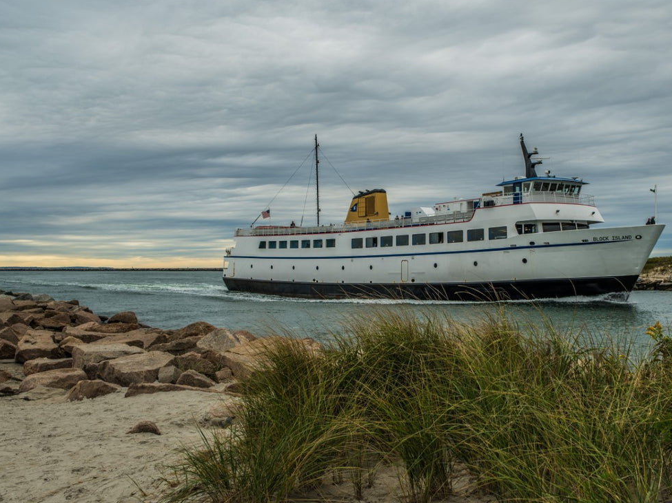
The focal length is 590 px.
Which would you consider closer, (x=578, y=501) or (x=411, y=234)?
(x=578, y=501)

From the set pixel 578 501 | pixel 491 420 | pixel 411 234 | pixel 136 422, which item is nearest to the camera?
pixel 578 501

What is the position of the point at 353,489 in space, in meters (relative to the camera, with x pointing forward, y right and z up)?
(3.49, 0.11, -1.42)

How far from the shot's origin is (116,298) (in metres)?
37.7

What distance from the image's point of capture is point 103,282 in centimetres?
7946

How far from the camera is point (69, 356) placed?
33.6 feet

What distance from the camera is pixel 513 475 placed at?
9.64ft

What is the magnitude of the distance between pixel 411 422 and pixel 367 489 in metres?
0.54

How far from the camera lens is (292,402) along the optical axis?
13.4ft

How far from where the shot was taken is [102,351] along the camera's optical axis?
898 centimetres

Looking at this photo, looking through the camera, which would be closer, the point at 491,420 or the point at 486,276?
the point at 491,420

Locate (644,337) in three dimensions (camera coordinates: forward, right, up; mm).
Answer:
(12549, 6586, -1842)

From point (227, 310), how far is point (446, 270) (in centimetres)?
1236

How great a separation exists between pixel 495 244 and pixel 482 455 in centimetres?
2807

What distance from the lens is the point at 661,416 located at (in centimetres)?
309

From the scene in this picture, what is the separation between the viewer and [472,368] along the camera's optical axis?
3794 millimetres

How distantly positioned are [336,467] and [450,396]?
912 mm

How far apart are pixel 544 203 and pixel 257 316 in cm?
1596

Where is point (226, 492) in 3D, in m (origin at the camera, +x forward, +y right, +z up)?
(3.40, -0.64, -1.40)

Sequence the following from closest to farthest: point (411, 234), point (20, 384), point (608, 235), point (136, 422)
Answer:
point (136, 422) < point (20, 384) < point (608, 235) < point (411, 234)

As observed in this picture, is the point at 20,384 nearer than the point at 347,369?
No

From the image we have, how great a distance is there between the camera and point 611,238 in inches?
1109

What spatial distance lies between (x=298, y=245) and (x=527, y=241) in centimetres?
1629
